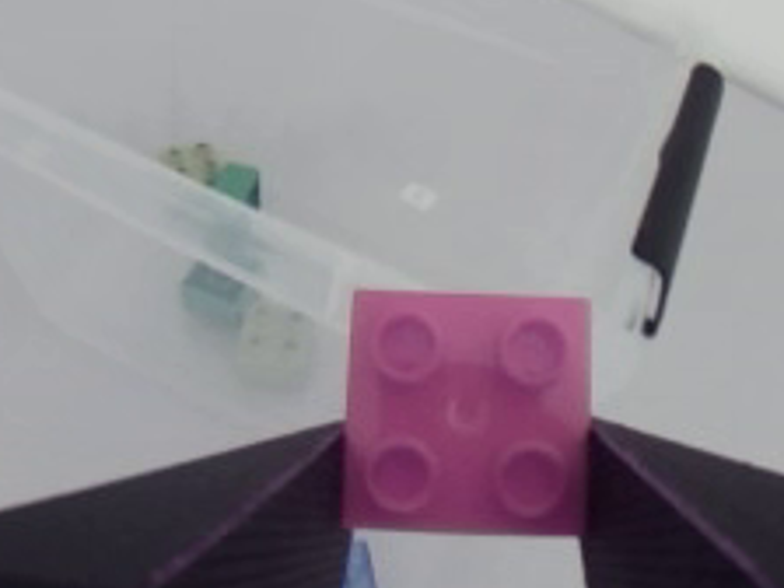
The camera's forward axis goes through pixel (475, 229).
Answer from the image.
position of the black handle wrt camera, x right, y up, z backward, units cm? 5.6, 1.0, -22.3
